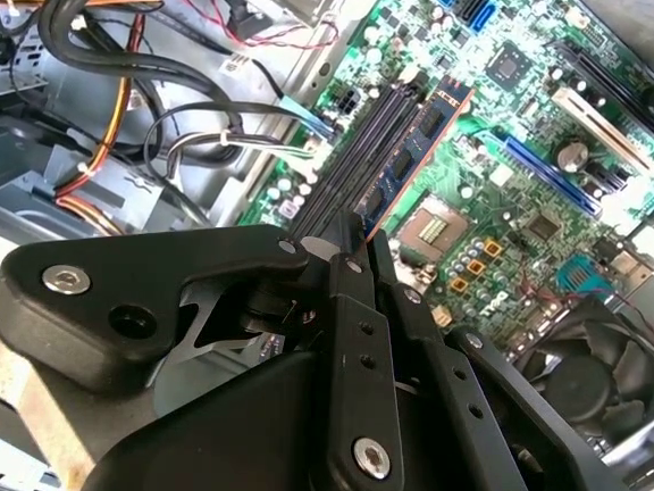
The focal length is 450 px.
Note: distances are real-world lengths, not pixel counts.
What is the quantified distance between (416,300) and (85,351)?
0.084 m

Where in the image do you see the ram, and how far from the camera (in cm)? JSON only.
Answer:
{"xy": [412, 152], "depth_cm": 16.2}

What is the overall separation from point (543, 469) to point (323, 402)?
0.051 m

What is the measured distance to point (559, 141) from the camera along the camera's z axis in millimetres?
296

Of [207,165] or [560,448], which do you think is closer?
[560,448]

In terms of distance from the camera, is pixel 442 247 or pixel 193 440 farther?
pixel 442 247

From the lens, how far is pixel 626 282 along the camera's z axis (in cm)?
31.3

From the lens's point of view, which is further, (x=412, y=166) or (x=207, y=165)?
(x=207, y=165)

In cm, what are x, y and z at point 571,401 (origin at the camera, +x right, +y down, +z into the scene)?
(14.9, 9.5, 26.5)

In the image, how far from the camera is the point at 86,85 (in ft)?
0.935

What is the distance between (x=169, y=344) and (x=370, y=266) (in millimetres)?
78

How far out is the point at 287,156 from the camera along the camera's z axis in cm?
25.7

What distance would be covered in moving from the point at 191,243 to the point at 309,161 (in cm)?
19.6

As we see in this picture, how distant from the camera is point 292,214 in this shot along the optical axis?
0.310 m

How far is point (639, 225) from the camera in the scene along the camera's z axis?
0.324 metres

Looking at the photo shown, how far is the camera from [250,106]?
0.250m

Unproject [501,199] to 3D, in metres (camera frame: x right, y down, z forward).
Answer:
(0.123, -0.032, 0.315)

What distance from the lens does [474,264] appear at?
1.091ft
